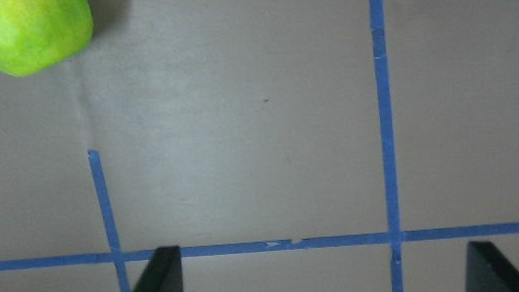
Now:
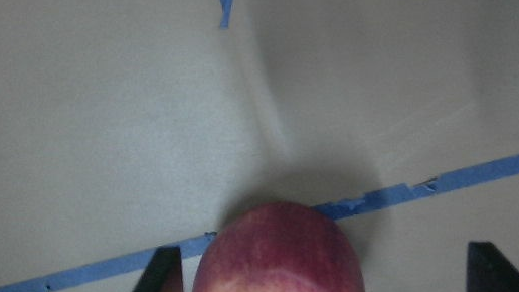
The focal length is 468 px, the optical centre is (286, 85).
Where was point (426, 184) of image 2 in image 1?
out of view
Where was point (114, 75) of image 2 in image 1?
out of view
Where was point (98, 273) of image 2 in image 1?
out of view
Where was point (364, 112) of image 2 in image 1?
out of view
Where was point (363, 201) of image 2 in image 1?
out of view
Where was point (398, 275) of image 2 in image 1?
[116, 33]
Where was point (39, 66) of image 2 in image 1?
out of view
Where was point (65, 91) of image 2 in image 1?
out of view
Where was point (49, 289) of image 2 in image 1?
out of view
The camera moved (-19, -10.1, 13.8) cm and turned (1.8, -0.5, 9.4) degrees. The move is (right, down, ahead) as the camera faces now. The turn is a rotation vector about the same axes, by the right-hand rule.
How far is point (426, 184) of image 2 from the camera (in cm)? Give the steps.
Match in image 1: out of view, so can't triangulate
Depth ≈ 22.1 cm
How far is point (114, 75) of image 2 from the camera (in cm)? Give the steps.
Match in image 1: out of view, so can't triangulate
Depth ≈ 21.6 cm
